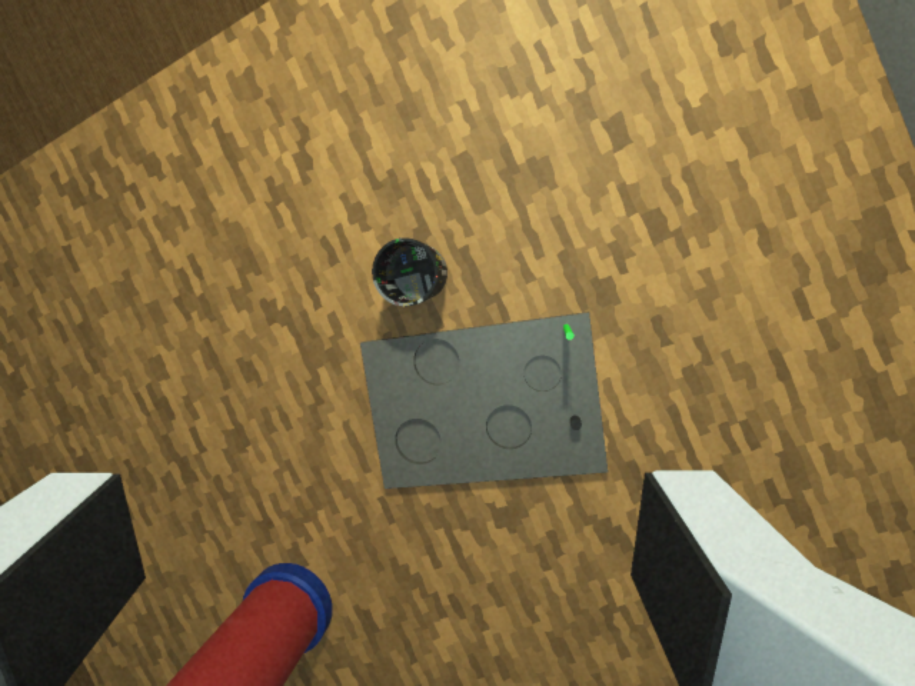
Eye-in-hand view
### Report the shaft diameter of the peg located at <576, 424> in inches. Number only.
0.4

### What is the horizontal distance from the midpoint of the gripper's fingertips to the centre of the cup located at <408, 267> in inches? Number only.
3.8

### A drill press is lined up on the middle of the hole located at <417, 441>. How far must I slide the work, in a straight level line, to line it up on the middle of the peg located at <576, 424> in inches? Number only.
5.6

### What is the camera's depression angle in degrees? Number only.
78

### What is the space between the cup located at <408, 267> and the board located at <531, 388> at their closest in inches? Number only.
1.1

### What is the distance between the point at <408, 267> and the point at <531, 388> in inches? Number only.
5.9

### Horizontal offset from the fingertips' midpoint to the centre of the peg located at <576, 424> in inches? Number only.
4.0

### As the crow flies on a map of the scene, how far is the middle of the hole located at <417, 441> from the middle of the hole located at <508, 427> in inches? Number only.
3.3

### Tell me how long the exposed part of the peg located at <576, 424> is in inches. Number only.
0.5

